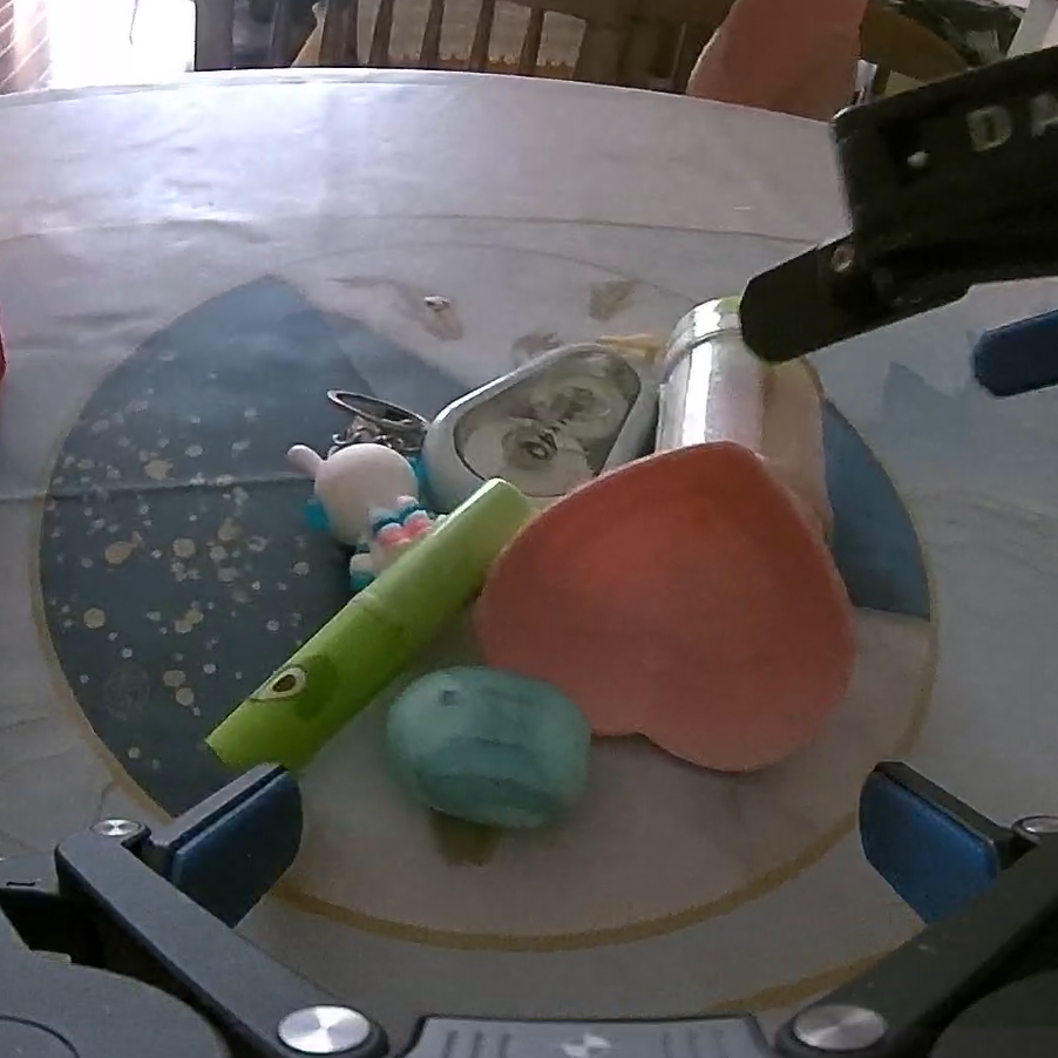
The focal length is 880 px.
### Which side of the image, left or right, is farther from the bunny keychain?
Right

### To start with the leftmost of the two items in the image, which should the arm pick up, the jar or the green tube?
The green tube

### If the gripper were lined up over the green tube but meant to reach the jar, which way should it shift in the image, left or right?
Right

### If this image were a map with north pointing up, which of the green tube or the jar would lie further north?
The jar

